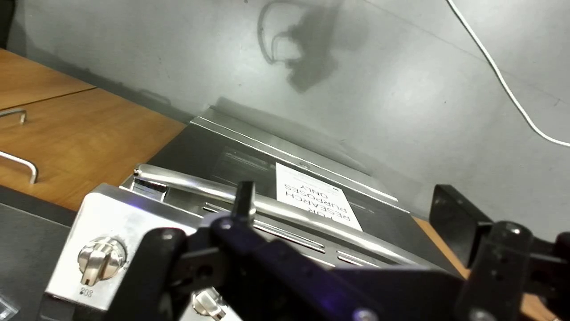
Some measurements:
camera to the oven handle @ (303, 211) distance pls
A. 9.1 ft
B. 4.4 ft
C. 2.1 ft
C. 2.1 ft
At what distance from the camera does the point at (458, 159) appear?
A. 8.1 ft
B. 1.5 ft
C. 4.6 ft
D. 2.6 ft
C. 4.6 ft
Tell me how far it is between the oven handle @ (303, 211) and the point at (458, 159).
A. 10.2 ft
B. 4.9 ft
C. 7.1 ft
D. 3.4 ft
D. 3.4 ft
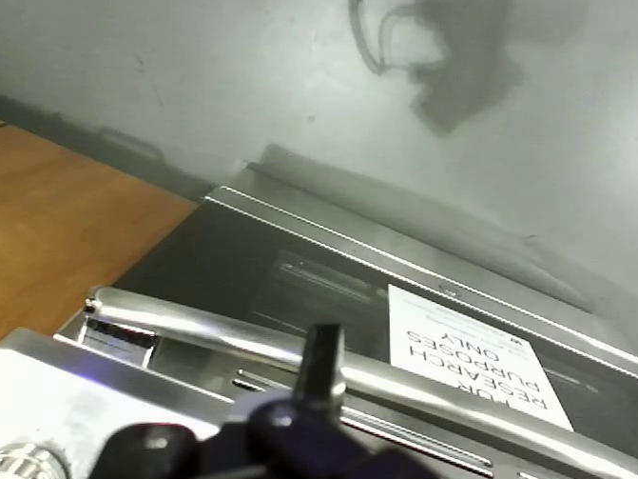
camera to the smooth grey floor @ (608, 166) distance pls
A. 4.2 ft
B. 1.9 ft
A. 4.2 ft
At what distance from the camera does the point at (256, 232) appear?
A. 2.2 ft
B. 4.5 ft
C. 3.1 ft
C. 3.1 ft
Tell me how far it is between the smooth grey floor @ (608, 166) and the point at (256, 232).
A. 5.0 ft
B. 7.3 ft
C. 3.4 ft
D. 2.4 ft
D. 2.4 ft
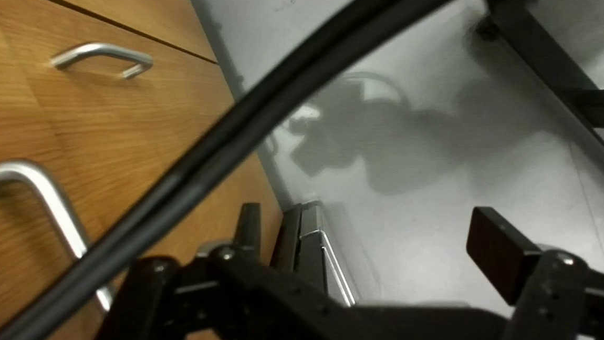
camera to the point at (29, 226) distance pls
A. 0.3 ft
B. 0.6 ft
B. 0.6 ft
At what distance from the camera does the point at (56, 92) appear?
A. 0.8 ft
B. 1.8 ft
A. 0.8 ft
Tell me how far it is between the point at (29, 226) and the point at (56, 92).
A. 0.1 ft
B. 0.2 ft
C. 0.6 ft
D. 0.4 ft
D. 0.4 ft
